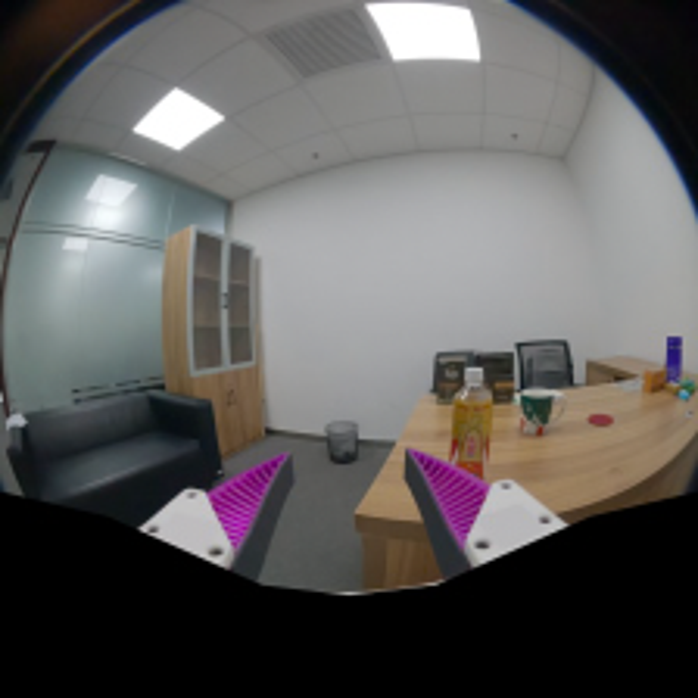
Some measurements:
measured depth of the wooden cabinet seen at (216, 338): 191 cm
the small bin seen at (341, 440) distance from lens: 195 cm
the spot at pixel (144, 353) ↔ the spot at pixel (328, 269) distance: 164 cm
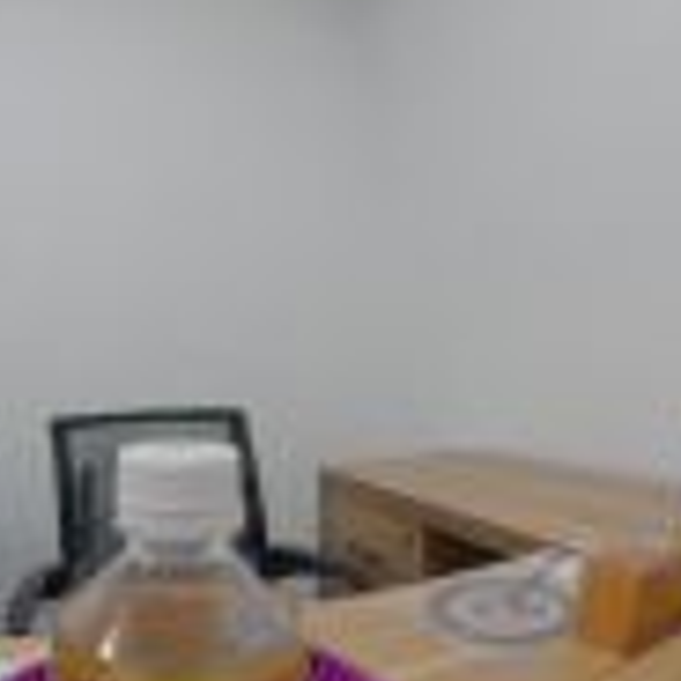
measured depth of the spot at pixel (70, 433): 119 cm
the spot at pixel (11, 70) distance from lens: 144 cm
the spot at pixel (618, 558) ↔ the spot at pixel (292, 218) distance: 150 cm
